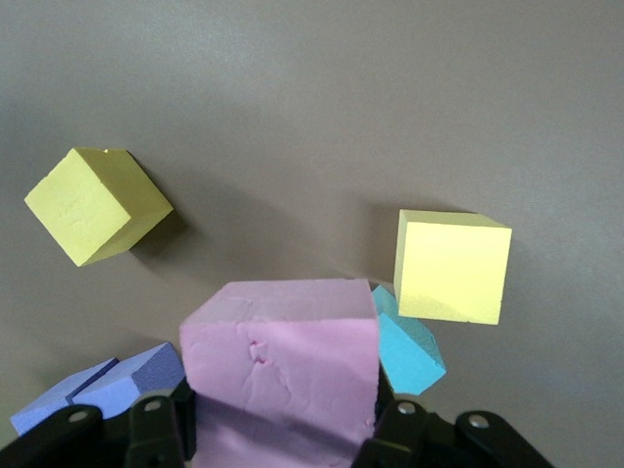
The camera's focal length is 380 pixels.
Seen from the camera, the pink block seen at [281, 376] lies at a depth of 11.5 cm.
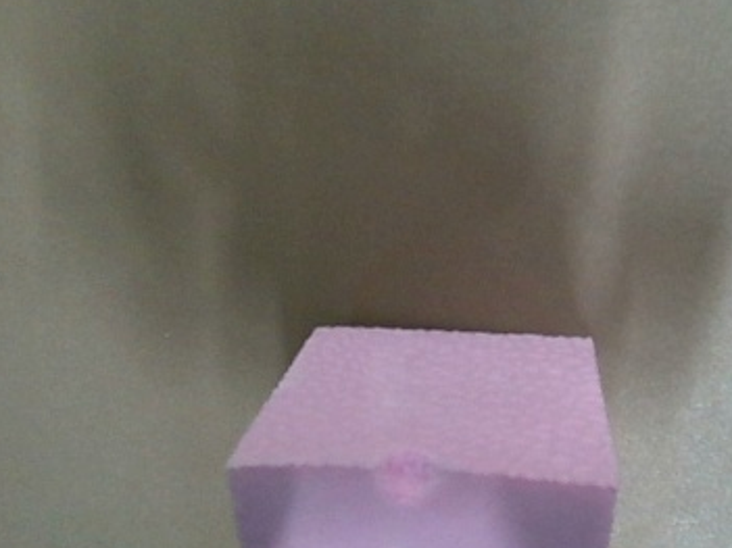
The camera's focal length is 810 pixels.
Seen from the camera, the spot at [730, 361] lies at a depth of 16.0 cm.
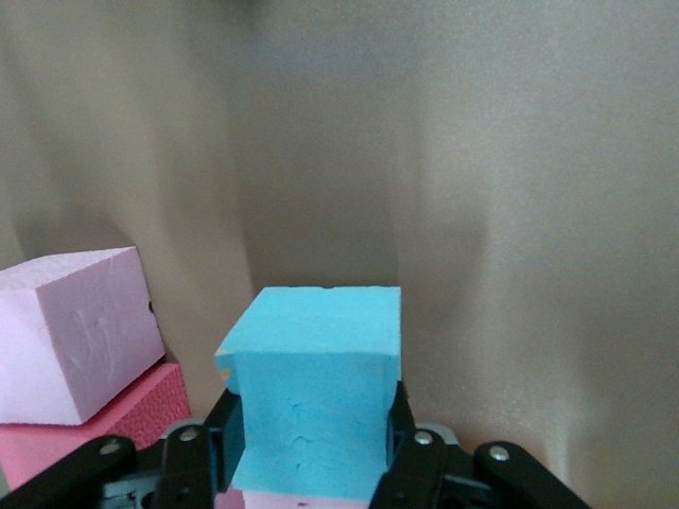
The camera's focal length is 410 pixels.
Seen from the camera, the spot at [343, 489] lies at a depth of 14.0 cm.
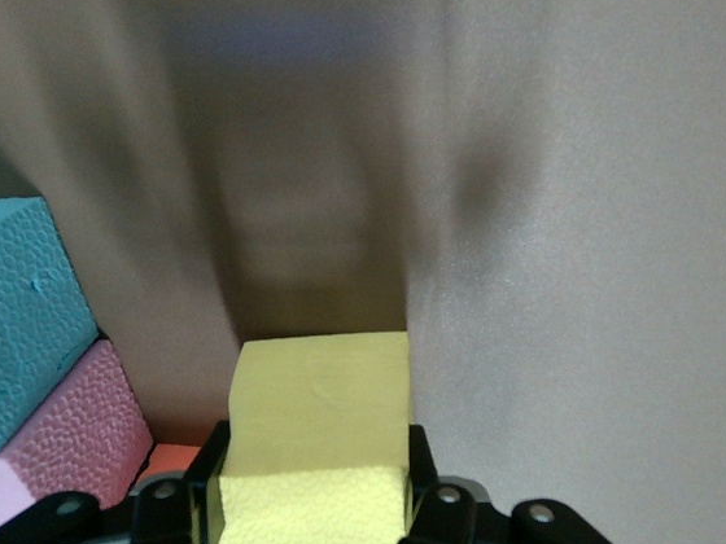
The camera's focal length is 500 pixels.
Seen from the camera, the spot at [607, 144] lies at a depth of 14.0 cm.
